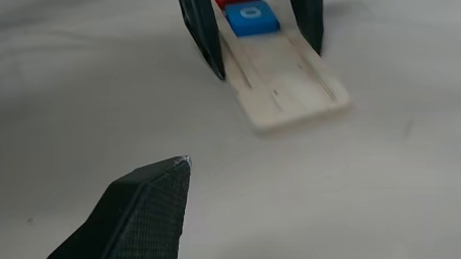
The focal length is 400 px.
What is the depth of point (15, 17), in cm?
28.4
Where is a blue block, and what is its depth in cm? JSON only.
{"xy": [249, 18], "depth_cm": 27.6}
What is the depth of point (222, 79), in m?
0.238
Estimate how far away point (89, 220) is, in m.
0.066
